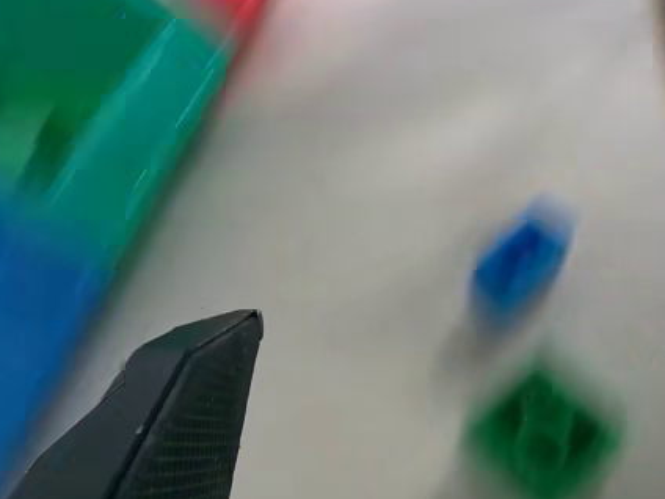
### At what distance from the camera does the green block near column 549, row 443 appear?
Looks like 16.4 cm.

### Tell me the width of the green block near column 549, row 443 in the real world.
3.4 cm wide.

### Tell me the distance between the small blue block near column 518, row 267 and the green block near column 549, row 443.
Somewhere around 6.2 cm.

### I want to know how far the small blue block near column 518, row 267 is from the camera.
Looks like 20.2 cm.

